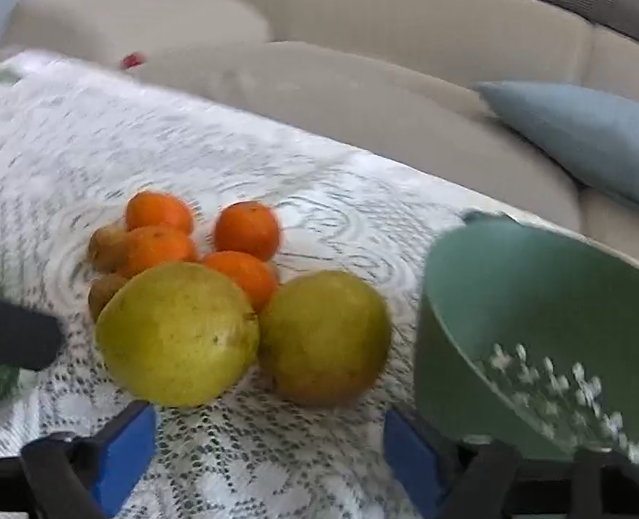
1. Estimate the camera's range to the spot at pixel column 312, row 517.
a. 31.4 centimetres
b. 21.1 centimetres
b
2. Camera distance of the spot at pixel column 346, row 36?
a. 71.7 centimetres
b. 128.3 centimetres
b
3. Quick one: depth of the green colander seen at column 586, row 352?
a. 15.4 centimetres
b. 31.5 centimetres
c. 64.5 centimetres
b
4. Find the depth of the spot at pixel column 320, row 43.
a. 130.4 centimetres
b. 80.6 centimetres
a
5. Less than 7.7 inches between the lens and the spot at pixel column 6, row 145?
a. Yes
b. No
b
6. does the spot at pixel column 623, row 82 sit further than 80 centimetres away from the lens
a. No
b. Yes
b
